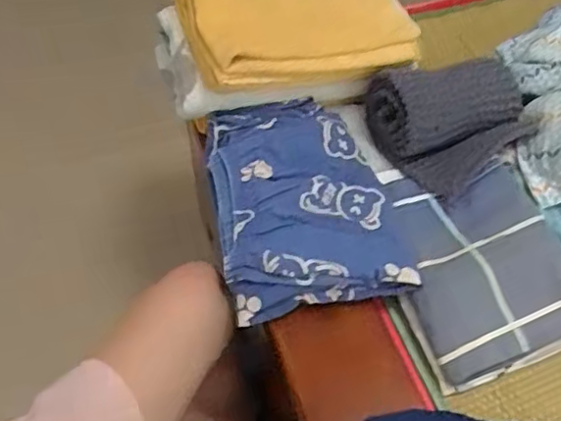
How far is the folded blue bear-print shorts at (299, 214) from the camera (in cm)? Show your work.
Opposite edges: (281, 104), (327, 304)
Real size ≈ 24.6 cm
Apparent size = √((327 − 281)² + (304 − 104)²) = 205 px
Focal length ≈ 590 px
Depth = focal length × real size / apparent size = 590 × 24.6 / 205 = 70.8 cm
